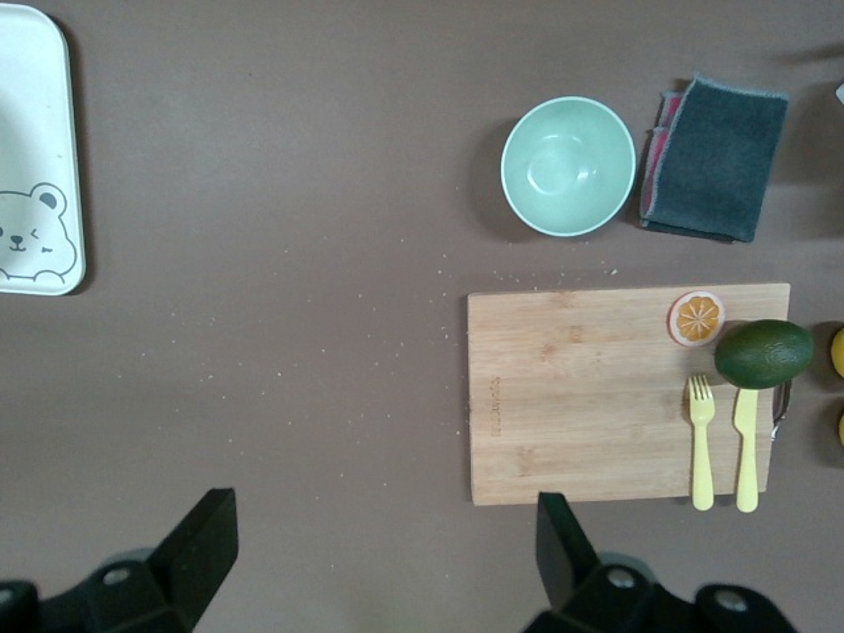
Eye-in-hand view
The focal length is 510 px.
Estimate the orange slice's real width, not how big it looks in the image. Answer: roughly 5.7 cm
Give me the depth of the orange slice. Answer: Depth: 51.5 cm.
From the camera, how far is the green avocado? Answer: 46.9 cm, roughly.
